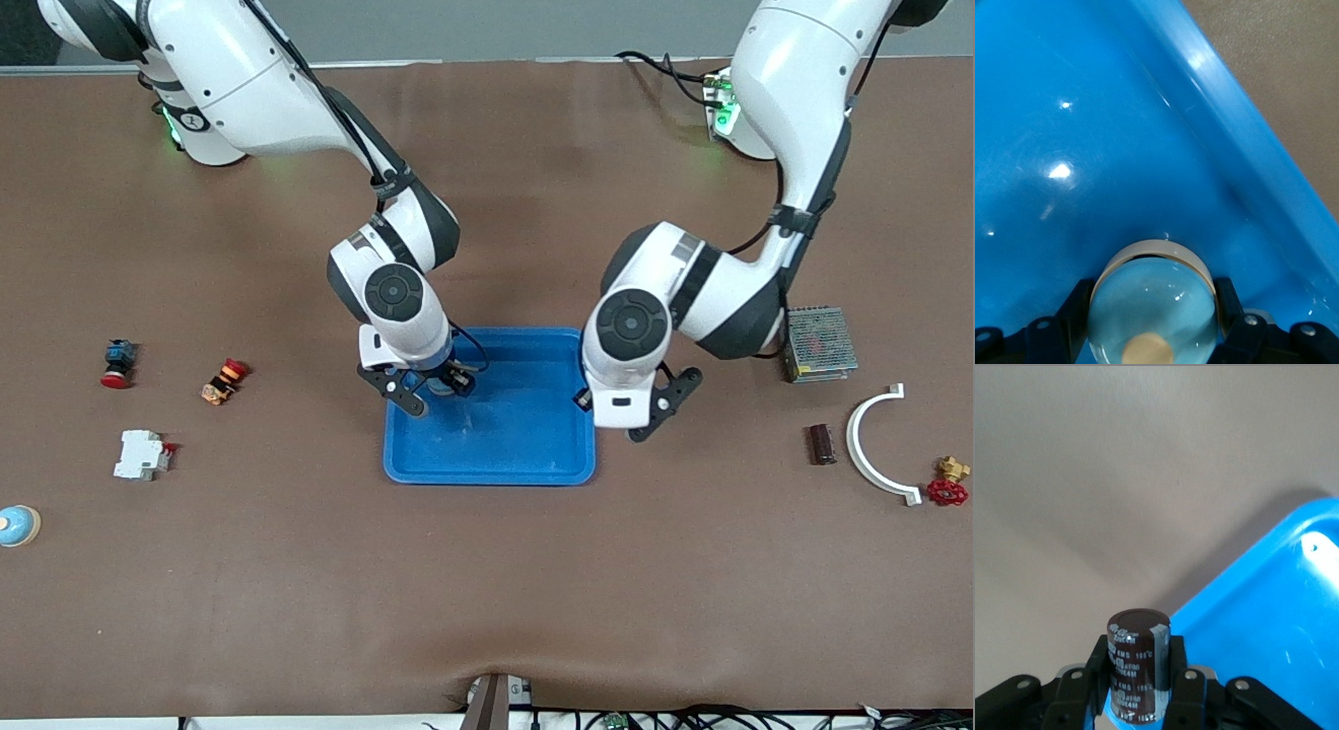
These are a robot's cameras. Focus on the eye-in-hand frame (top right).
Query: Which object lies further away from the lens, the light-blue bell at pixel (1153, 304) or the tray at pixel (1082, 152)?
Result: The tray
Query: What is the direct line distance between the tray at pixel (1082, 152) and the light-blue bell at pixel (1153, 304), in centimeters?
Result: 7.6 cm
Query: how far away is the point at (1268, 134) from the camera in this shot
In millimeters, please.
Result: 105 mm
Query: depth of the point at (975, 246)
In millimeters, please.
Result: 156 mm
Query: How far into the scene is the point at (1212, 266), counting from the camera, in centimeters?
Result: 14.8 cm
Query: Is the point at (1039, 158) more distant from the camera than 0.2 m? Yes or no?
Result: No
